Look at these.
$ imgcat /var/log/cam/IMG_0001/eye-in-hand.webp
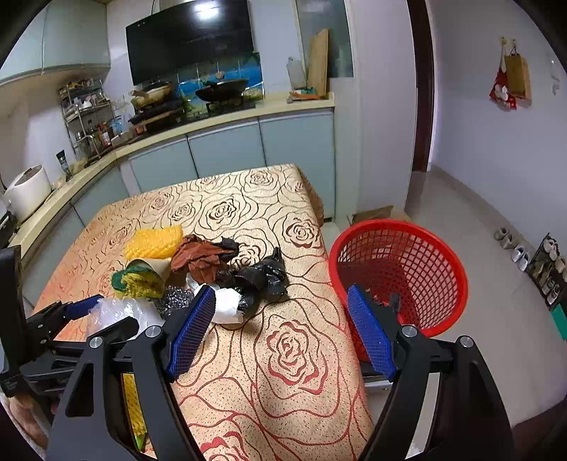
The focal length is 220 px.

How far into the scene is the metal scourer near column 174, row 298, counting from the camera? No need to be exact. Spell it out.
Two hundred four millimetres

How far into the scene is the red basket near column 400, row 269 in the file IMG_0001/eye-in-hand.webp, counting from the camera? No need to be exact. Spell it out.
Three hundred fifty-five millimetres

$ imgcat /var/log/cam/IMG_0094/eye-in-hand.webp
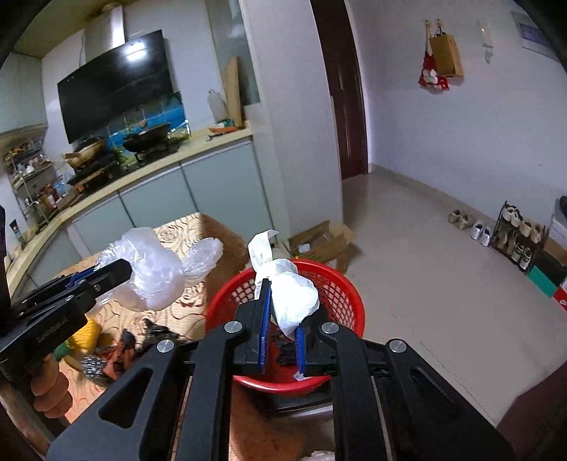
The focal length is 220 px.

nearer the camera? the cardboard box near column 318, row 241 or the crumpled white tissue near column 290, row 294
The crumpled white tissue

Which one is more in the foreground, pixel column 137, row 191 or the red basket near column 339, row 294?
The red basket near column 339, row 294

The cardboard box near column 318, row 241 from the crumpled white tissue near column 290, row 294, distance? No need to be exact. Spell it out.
One thousand six millimetres

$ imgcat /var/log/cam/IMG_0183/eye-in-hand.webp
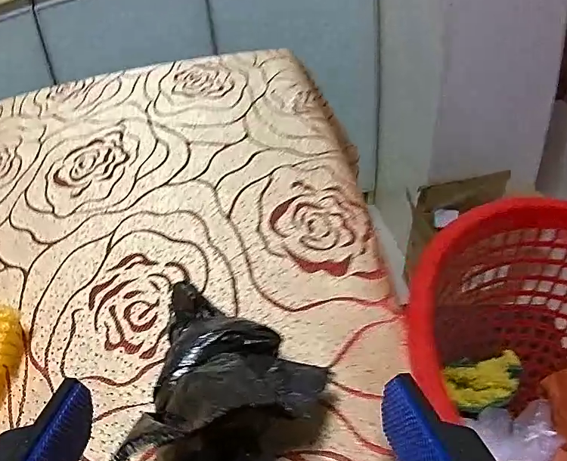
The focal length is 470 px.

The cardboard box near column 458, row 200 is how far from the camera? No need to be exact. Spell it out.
Nine hundred ninety-three millimetres

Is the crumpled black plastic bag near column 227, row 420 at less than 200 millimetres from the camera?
Yep

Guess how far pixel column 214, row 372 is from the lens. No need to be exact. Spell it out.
One hundred twenty-six millimetres

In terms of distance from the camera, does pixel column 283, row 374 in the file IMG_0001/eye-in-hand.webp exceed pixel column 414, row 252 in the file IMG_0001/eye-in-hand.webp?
Nope

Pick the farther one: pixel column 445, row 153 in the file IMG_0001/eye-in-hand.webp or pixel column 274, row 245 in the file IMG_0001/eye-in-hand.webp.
Pixel column 445, row 153 in the file IMG_0001/eye-in-hand.webp

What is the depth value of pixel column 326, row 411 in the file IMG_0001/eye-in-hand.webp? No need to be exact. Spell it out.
One hundred thirty-seven millimetres

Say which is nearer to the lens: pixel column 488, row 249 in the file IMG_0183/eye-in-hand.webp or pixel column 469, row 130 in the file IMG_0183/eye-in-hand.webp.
Pixel column 488, row 249 in the file IMG_0183/eye-in-hand.webp

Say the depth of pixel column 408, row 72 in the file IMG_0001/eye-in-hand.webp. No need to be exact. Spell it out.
Six hundred twenty millimetres

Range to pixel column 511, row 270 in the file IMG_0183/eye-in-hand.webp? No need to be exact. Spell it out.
Two hundred fifty-six millimetres

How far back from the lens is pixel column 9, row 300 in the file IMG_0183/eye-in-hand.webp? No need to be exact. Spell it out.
Two hundred one millimetres

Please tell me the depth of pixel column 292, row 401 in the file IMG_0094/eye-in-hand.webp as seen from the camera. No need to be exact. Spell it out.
Three hundred four millimetres

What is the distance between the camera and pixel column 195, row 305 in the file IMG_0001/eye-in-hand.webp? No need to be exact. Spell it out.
Ninety-one millimetres

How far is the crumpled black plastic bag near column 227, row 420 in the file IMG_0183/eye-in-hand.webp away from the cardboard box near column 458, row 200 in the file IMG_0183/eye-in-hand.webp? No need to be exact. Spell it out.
Nine hundred seventy-one millimetres

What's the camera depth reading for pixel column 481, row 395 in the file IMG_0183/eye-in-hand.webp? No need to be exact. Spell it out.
Two hundred fifty millimetres

